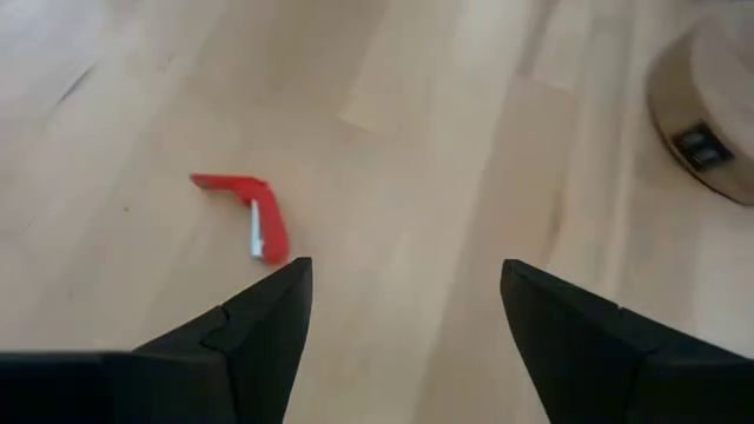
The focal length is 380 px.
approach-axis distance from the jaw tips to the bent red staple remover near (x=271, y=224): 80 millimeters
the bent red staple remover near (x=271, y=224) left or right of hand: Left
